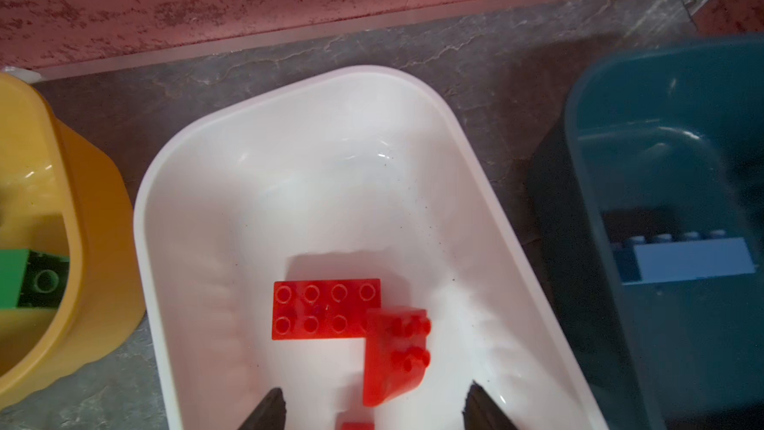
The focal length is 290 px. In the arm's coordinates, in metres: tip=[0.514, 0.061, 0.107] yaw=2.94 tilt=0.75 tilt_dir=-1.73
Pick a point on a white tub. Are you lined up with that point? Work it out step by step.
White tub: pixel (231, 191)
Spot straight below the gripper: (372, 380)
Gap right in the picture ≈ -0.087 m
Gap up in the picture ≈ 0.100 m
Picture right, in the arm's axes = (cos(yaw), sin(yaw)) = (cos(2.94), sin(2.94)) = (-0.980, 0.200)
Picture up, in the arm's axes = (-sin(yaw), cos(yaw)) = (-0.200, -0.980)
Move = gap right × picture right + gap up × picture up = -0.087 × (-0.980, 0.200) + 0.100 × (-0.200, -0.980) = (0.065, -0.115) m
Goal = tip + move = (0.514, 0.061) + (0.065, -0.115) = (0.579, -0.054) m
Length of the move = √(0.065² + (-0.115)²) = 0.132 m
Lined up (within 0.02 m)? 0.132 ≥ 0.02, so no
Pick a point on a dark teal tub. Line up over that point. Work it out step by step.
Dark teal tub: pixel (589, 123)
Spot straight below the gripper: (372, 380)
Gap right in the picture ≈ 0.150 m
Gap up in the picture ≈ 0.147 m
Picture right, in the arm's axes = (cos(yaw), sin(yaw)) = (cos(2.94), sin(2.94)) = (-0.980, 0.200)
Picture up, in the arm's axes = (-sin(yaw), cos(yaw)) = (-0.200, -0.980)
Move = gap right × picture right + gap up × picture up = 0.150 × (-0.980, 0.200) + 0.147 × (-0.200, -0.980) = (-0.176, -0.114) m
Goal = tip + move = (0.514, 0.061) + (-0.176, -0.114) = (0.338, -0.053) m
Length of the move = √((-0.176)² + (-0.114)²) = 0.210 m
Already lined up (within 0.02 m)? 0.210 ≥ 0.02, so no
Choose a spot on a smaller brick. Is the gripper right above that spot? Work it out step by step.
Smaller brick: pixel (395, 356)
Spot straight below the gripper: (372, 380)
Gap right in the picture ≈ 0.011 m
Gap up in the picture ≈ 0.010 m
Picture right, in the arm's axes = (cos(yaw), sin(yaw)) = (cos(2.94), sin(2.94)) = (-0.980, 0.200)
Picture up, in the arm's axes = (-sin(yaw), cos(yaw)) = (-0.200, -0.980)
Move = gap right × picture right + gap up × picture up = 0.011 × (-0.980, 0.200) + 0.010 × (-0.200, -0.980) = (-0.013, -0.008) m
Goal = tip + move = (0.514, 0.061) + (-0.013, -0.008) = (0.501, 0.053) m
Length of the move = √((-0.013)² + (-0.008)²) = 0.015 m
Lined up (within 0.02 m)? 0.015 < 0.02, so yes
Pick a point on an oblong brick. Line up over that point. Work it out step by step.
Oblong brick: pixel (325, 309)
Spot straight below the gripper: (372, 380)
Gap right in the picture ≈ -0.027 m
Gap up in the picture ≈ 0.033 m
Picture right, in the arm's axes = (cos(yaw), sin(yaw)) = (cos(2.94), sin(2.94)) = (-0.980, 0.200)
Picture up, in the arm's axes = (-sin(yaw), cos(yaw)) = (-0.200, -0.980)
Move = gap right × picture right + gap up × picture up = -0.027 × (-0.980, 0.200) + 0.033 × (-0.200, -0.980) = (0.020, -0.038) m
Goal = tip + move = (0.514, 0.061) + (0.020, -0.038) = (0.534, 0.023) m
Length of the move = √(0.020² + (-0.038)²) = 0.043 m
Already lined up (within 0.02 m)? 0.043 ≥ 0.02, so no
